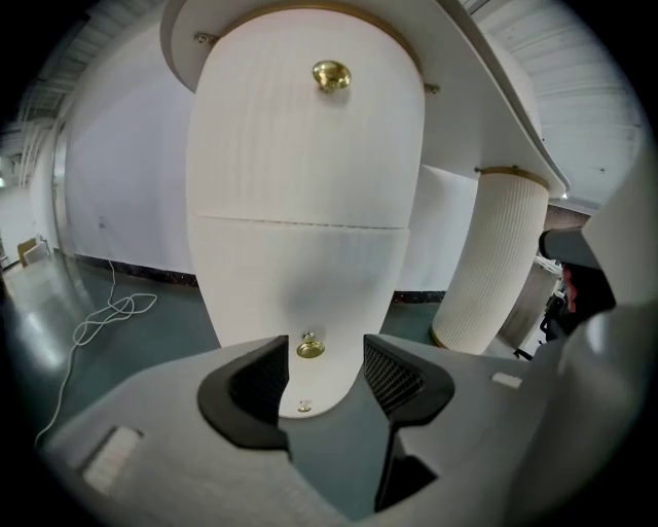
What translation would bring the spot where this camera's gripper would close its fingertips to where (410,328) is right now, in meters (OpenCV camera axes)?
(0.389, 0.264, 0.563)

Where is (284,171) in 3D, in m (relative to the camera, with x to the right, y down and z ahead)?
(-0.034, -0.070, 0.106)

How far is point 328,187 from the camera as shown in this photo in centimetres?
11.6

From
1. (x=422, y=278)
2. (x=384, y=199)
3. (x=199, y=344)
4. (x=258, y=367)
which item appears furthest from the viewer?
(x=422, y=278)

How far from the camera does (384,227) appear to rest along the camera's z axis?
0.151 meters

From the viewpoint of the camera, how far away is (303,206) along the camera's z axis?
11.4 centimetres

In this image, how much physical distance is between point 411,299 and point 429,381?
971mm

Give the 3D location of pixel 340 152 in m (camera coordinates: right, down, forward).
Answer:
(0.009, -0.085, 0.104)

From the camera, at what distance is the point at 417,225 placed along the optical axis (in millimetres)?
703

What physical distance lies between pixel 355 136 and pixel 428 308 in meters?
0.996

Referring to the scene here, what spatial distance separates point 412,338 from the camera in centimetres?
62.0

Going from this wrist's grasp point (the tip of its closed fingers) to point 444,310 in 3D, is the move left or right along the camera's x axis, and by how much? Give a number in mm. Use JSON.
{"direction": "right", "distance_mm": 491}

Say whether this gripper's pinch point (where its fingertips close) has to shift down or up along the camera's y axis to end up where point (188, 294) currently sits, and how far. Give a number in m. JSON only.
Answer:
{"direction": "down", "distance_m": 0.121}

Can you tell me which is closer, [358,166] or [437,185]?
[358,166]

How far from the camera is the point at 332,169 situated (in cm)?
10.7

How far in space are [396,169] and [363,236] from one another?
0.075m

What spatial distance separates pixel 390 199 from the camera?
0.146 m

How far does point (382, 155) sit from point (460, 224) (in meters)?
0.929

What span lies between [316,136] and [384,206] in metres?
0.090

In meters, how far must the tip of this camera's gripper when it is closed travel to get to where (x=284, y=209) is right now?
0.105

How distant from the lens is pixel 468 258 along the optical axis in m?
0.479

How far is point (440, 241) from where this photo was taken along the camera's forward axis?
2.450 ft

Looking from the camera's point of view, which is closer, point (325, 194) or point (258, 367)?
point (258, 367)

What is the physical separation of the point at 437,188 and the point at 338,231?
0.810 m

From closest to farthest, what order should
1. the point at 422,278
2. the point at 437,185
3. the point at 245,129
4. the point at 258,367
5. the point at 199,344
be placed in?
the point at 258,367 → the point at 245,129 → the point at 199,344 → the point at 437,185 → the point at 422,278

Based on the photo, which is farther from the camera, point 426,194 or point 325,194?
point 426,194

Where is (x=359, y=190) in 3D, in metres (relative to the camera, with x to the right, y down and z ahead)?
(0.027, -0.065, 0.129)
